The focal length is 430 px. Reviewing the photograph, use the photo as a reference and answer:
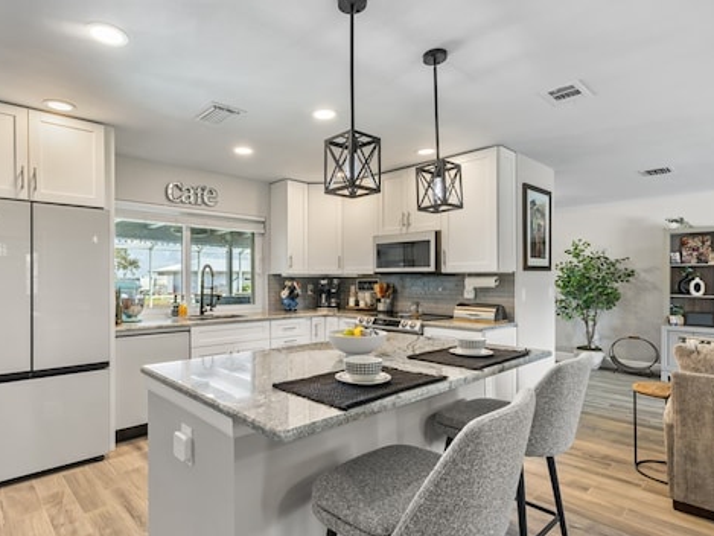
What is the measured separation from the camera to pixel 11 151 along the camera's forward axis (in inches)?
102

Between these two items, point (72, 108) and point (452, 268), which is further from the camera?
point (452, 268)

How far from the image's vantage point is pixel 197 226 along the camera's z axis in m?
4.38

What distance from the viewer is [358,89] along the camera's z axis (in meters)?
2.62

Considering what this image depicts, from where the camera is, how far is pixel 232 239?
15.6 feet

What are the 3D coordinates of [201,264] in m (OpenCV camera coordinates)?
(-1.67, -0.03, 4.45)

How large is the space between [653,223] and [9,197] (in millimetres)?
7287

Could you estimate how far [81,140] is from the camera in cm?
291

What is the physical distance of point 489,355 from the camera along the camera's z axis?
6.85 ft

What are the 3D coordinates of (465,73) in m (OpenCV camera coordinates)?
(0.58, -1.06, 2.48)

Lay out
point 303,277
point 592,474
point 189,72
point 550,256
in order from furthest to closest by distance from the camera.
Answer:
point 303,277, point 550,256, point 592,474, point 189,72

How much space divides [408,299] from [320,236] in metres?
1.22

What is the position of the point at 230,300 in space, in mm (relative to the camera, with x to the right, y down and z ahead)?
(-1429, 373, 4686)

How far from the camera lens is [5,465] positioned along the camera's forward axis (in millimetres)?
2452

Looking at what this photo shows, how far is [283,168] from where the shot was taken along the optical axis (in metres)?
4.34

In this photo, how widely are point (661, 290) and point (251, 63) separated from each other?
246 inches

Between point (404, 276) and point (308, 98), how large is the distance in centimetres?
254

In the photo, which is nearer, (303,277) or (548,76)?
(548,76)

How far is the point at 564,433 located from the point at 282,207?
3.67m

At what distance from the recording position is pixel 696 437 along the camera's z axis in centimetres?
243

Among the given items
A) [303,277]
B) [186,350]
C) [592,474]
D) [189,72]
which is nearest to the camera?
[189,72]

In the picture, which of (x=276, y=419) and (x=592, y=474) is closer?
(x=276, y=419)

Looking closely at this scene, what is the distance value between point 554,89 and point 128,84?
8.26 feet
